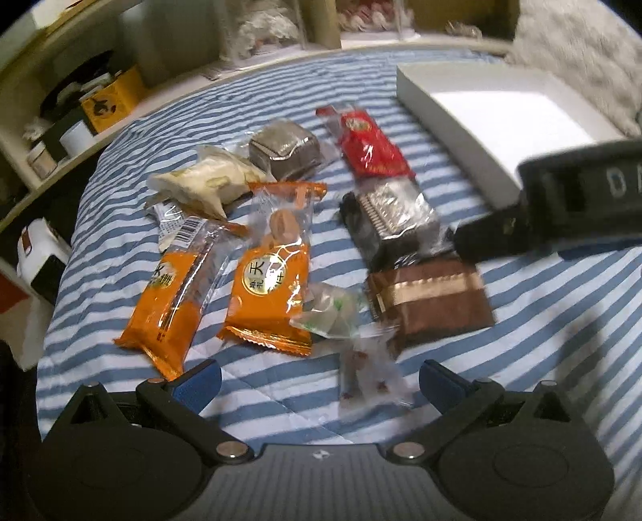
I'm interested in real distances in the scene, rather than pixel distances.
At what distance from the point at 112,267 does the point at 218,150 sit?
143 millimetres

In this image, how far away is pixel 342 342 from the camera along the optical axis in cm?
17.6

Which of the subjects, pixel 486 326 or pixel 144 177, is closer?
pixel 486 326

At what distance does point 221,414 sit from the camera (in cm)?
16.3

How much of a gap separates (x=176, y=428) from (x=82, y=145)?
2.154ft

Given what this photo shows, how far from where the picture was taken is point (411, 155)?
0.274m

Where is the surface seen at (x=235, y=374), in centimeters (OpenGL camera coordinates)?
(-5.3, -5.1, -17.8)

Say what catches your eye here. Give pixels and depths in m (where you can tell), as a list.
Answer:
- gold band (429, 288)
- silvery tray (393, 225): 0.198 m

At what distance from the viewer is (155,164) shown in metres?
0.291

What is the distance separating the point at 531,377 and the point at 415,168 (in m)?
0.213

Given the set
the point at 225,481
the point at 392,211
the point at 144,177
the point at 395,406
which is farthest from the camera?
the point at 144,177

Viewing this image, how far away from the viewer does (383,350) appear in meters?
0.172

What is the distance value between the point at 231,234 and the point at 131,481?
205 millimetres

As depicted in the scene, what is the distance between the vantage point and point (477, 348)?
0.174 meters

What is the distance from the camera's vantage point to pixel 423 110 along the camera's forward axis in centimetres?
28.0

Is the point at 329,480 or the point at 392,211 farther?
the point at 392,211

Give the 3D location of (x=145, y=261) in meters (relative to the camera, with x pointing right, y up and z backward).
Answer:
(-0.149, 0.027, -0.223)

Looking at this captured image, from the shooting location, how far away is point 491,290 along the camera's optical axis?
0.650 feet
